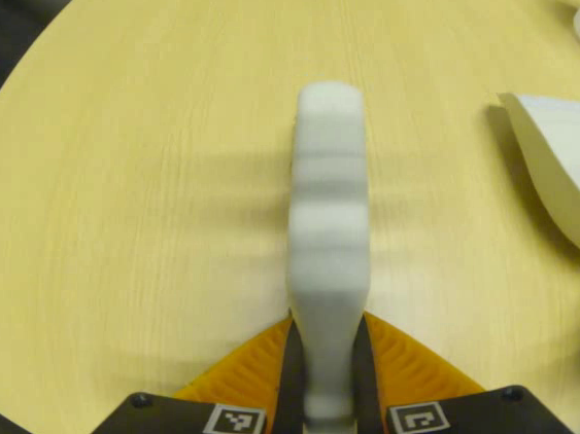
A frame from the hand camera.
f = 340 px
Prompt: Estimate the camera's range to the spot at [534, 152]. No need to be exact.
Response: Somewhere near 157 millimetres.

Prompt: Estimate the camera's range to the spot at [263, 275]. No need to be exact.
Response: Somewhere near 183 millimetres.

Prompt: Estimate the camera's range to the spot at [178, 50]. No need to be exact.
Response: Somewhere near 244 millimetres.

Prompt: Estimate the camera's range to the spot at [167, 256]. No need to be exact.
Response: Somewhere near 190 millimetres.

Prompt: Estimate the camera's range to the spot at [161, 0]. No need to be exact.
Response: Somewhere near 278 millimetres.

Prompt: Estimate the camera's range to the spot at [376, 192]. No need to be exact.
Response: Somewhere near 195 millimetres.

Prompt: Find the distance between the spot at [363, 352] and the camera. No need to be exact.
Response: The depth is 115 millimetres.

Prompt: I'm wondering how far the spot at [534, 152] is from the spot at [167, 256]. No need to be exact.
Response: Best guess: 235 millimetres.

